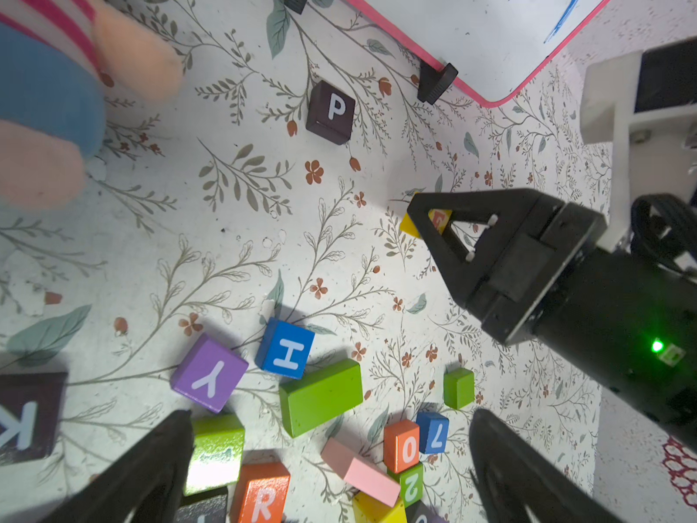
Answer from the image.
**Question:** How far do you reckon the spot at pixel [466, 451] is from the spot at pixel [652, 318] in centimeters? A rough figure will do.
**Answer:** roughly 26 centimeters

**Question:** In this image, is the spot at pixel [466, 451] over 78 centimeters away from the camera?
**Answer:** nope

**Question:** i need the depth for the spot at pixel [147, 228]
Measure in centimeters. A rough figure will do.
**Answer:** roughly 15 centimeters

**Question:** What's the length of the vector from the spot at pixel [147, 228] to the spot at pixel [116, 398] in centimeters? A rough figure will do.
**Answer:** roughly 8 centimeters

